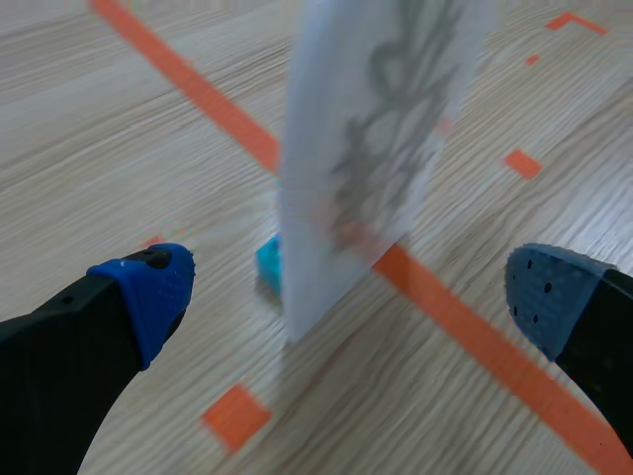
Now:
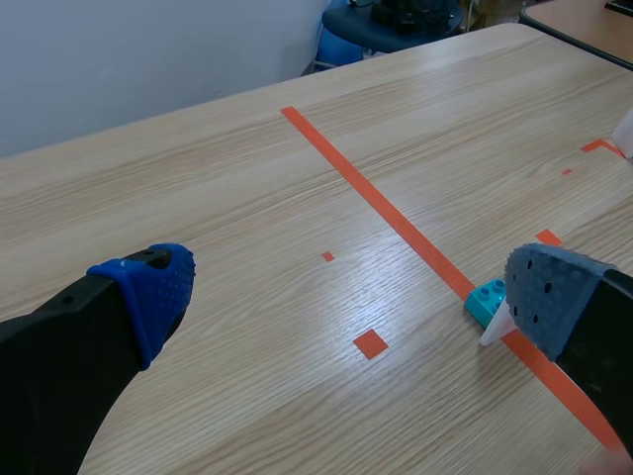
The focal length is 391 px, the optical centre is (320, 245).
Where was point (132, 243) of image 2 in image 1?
out of view
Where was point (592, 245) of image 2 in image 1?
[587, 166]
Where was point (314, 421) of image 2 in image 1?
out of view
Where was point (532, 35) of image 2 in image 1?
out of view
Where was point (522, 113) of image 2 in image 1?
out of view
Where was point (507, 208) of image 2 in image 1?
[456, 122]
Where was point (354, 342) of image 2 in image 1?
[201, 422]
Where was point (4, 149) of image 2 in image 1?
out of view
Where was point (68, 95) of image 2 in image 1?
out of view
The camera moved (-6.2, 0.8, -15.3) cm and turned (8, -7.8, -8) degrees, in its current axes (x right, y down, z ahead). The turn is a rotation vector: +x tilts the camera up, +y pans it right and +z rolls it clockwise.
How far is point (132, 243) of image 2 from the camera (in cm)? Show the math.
In image 1: out of view, so can't triangulate
Depth by eye ≈ 34.7 cm
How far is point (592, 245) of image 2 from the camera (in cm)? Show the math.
In image 1: (587, 166)
Lens distortion: small
Corrected for the turn = (587, 166) rotated by (-8, 7.8, 8) degrees = (675, 261)
Shift in x = 675 - 592 = 83 px
Pixels from centre = 675 - 320 = 355 px
Depth = (focal length × move right - pixels from centre × move ahead) / shift = (391 × (-6.2) - 355 × (-15.3)) / 83 = (-2424.2 - (-5431.5)) / 83 = 3007.3 / 83 = 36.2 cm
